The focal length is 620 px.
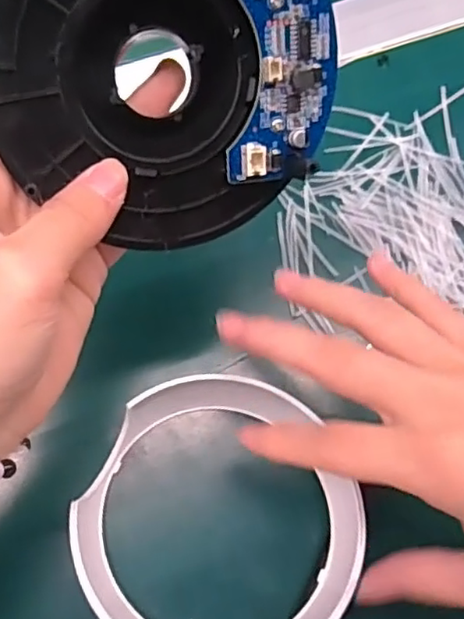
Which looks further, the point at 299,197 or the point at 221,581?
the point at 299,197

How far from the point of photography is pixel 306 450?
215mm

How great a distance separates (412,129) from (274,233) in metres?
0.098

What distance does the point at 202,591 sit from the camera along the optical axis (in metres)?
0.267

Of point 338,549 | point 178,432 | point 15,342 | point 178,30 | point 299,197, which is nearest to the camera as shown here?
point 15,342

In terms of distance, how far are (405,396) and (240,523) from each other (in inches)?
4.50

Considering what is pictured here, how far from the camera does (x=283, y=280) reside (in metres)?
0.242

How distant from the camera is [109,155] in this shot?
18.5cm

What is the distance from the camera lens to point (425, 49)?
0.364m

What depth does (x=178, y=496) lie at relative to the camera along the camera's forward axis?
281mm

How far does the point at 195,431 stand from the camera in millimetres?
289

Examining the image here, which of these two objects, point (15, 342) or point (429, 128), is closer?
point (15, 342)

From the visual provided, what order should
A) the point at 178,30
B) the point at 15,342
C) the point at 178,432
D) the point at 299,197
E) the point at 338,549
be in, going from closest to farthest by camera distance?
1. the point at 15,342
2. the point at 178,30
3. the point at 338,549
4. the point at 178,432
5. the point at 299,197

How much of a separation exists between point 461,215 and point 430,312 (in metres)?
0.117

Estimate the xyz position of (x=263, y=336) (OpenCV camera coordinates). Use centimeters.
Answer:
(1.0, 1.0, 22.6)

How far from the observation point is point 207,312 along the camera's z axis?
326 mm

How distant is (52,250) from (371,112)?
0.245m

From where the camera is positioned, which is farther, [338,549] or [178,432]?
[178,432]

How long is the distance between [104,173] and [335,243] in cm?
16.9

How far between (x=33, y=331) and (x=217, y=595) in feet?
0.556

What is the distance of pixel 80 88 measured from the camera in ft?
0.585

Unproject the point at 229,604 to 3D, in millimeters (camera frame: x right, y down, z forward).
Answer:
(-2, 128, 265)

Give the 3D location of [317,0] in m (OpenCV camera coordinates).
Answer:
(0.023, -0.086, 0.179)
